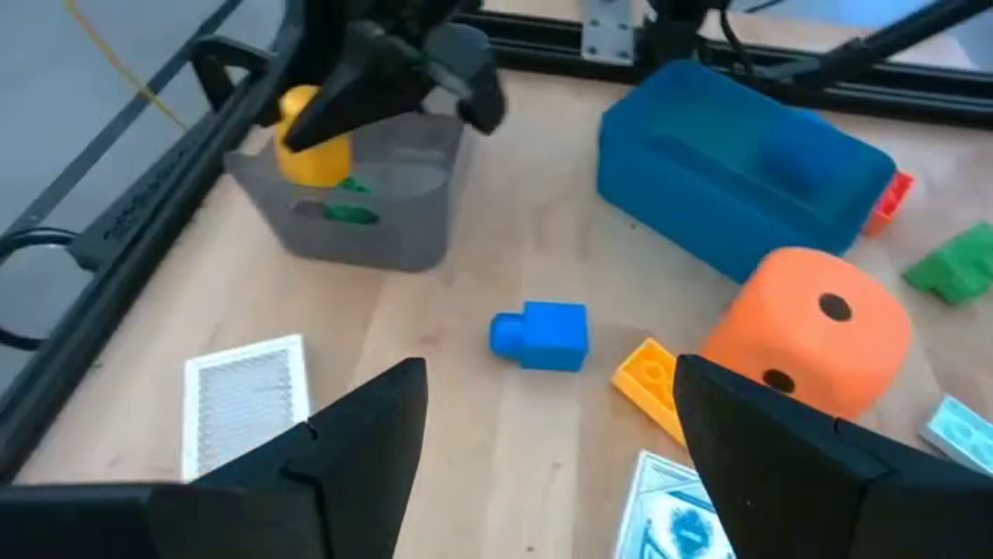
Identify whether the small yellow plastic block near (643, 379) is left or right of the gripper in the image.
Right.

would 300 millimetres of forward travel leave the gripper short of the small yellow plastic block near (643, 379)
Write 1 for yes and 0 for no.
0

Need the vertical delta between the gripper's pointing axis and the small yellow plastic block near (643, 379) in end-effector coordinates.
99 millimetres down.

